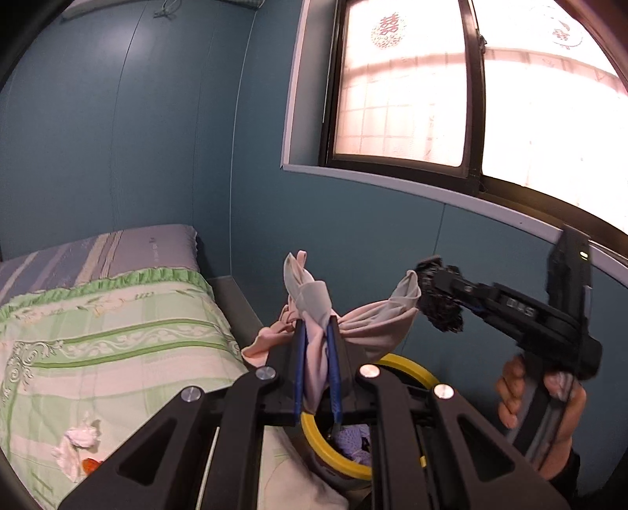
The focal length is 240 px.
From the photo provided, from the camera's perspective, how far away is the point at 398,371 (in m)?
0.441

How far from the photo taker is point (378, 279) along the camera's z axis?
0.551m

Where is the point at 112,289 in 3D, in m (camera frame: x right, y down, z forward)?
(-0.637, 0.067, 0.563)

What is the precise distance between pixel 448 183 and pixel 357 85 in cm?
53.4

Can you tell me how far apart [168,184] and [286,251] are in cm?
103.1

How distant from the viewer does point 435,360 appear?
43.2cm

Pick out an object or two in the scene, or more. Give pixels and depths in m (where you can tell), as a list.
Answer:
- pink crumpled bag [375, 325]: 0.123 m
- white tissue [79, 443]
- green quilt [118, 345]: 0.389 m
- yellow-rimmed bin [412, 365]: 0.431 m

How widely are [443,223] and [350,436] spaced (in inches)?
19.06

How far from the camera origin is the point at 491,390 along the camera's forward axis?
1.039ft

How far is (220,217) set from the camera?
62.71 inches

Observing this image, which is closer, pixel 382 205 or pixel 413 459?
pixel 413 459

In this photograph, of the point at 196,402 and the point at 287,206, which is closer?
the point at 196,402

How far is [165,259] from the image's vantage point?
0.890m

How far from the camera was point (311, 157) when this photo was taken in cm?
91.8

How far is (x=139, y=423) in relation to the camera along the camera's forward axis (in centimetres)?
25.9

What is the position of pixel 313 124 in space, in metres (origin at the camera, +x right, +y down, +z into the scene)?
(-0.004, -0.585, 0.862)

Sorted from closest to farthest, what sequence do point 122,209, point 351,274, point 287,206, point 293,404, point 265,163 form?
point 293,404, point 351,274, point 287,206, point 265,163, point 122,209

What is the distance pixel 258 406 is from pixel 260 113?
1.275 metres
